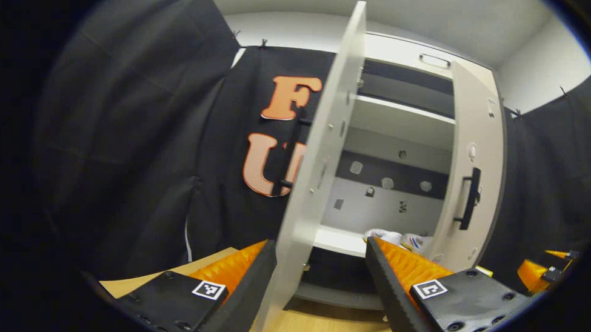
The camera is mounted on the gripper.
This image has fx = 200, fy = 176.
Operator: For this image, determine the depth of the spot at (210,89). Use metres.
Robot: 0.993 metres.
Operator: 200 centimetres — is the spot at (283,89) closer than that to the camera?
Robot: Yes.
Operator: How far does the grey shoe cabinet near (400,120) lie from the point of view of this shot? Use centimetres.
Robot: About 54.6 centimetres.
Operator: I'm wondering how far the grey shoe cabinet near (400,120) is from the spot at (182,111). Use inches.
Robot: Looks like 38.3 inches.
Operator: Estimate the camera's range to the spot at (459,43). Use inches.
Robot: Depth: 55.0 inches.
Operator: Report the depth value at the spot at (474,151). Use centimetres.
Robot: That's 33.0 centimetres.
